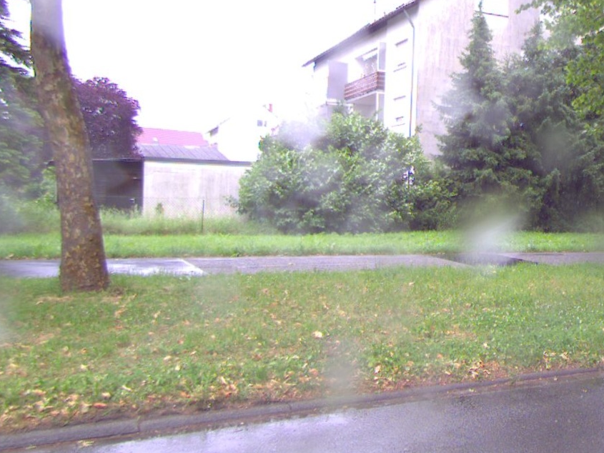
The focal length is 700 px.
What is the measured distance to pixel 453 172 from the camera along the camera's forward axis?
29205 millimetres

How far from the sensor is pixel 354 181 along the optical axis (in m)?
25.1

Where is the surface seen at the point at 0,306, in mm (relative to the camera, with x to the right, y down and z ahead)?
(-2833, 739, 7608)

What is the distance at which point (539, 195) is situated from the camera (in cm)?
2995

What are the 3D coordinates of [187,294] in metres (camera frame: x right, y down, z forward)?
(-1.23, 0.73, 8.37)

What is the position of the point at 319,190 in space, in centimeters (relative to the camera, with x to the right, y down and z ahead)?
(67, -119, 2455)

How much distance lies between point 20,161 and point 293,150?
8.32 m

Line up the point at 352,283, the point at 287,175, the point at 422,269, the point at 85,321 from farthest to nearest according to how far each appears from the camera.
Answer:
the point at 287,175
the point at 422,269
the point at 352,283
the point at 85,321

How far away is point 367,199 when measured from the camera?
25.3 meters

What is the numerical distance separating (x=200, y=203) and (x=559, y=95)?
15816mm

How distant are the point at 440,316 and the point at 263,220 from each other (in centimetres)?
1760

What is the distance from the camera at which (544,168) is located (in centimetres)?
2983

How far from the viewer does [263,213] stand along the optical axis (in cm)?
2502

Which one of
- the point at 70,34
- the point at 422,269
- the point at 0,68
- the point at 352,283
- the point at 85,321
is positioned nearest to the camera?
the point at 85,321

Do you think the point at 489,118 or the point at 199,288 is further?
the point at 489,118

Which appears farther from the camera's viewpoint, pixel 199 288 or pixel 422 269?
pixel 422 269

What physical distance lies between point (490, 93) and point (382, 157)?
6.04 meters

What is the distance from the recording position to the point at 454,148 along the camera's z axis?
29.3m

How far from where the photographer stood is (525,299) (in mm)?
8763

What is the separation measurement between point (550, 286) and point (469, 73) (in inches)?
847

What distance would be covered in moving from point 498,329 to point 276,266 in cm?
461

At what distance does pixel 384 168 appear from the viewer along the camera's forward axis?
26.5 metres

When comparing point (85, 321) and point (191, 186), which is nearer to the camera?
point (85, 321)
